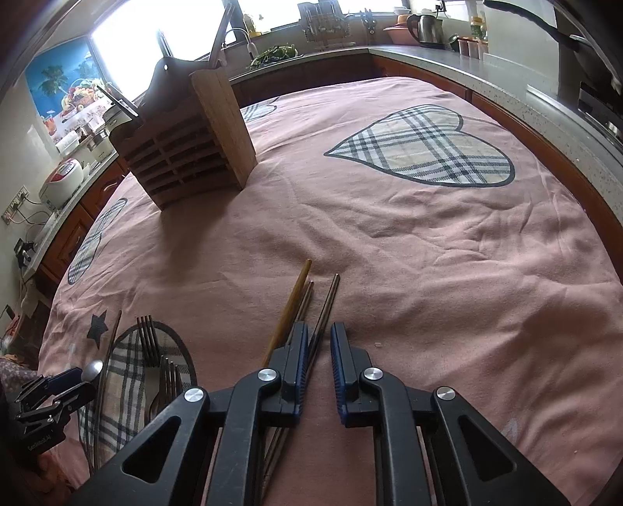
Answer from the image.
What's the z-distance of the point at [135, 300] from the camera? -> Looks like 18.0 centimetres.
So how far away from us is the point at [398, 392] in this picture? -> Its depth is about 6.8 centimetres.
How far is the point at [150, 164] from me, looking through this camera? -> 21.2 centimetres, roughly.
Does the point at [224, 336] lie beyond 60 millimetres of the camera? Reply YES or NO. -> YES
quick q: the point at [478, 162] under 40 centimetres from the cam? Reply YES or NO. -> YES
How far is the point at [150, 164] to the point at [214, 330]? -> Just about 21.9 centimetres.
